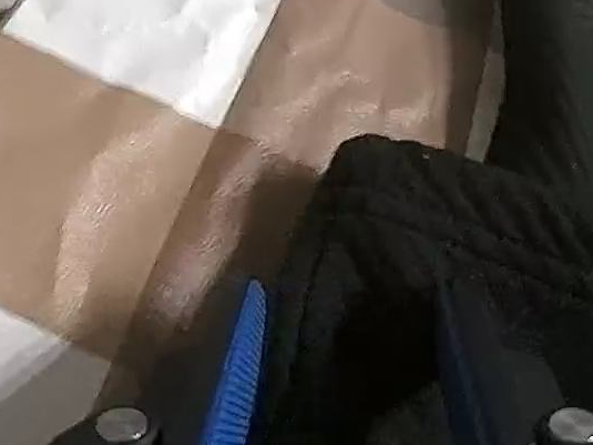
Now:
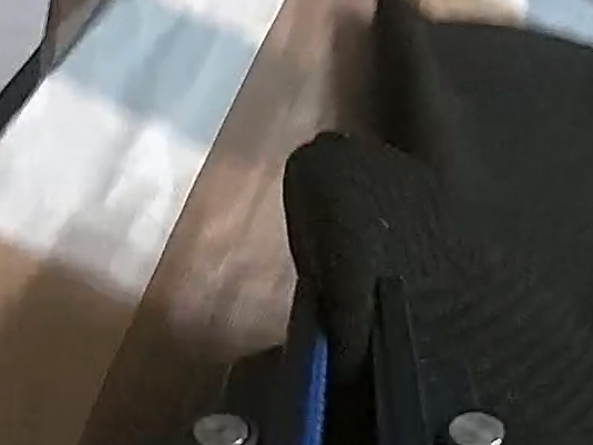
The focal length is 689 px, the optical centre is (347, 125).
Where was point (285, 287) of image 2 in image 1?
[388, 115]
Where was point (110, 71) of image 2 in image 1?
out of view
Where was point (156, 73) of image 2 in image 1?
out of view
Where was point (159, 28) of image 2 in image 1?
out of view
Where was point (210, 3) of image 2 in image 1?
out of view
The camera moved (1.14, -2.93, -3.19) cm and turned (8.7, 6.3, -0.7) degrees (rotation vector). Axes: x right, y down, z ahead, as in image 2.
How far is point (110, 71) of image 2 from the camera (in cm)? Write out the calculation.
Same point in image 1: out of view, so can't triangulate
Depth ≈ 27.4 cm
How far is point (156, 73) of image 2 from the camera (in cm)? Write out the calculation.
Same point in image 1: out of view, so can't triangulate
Depth ≈ 28.3 cm
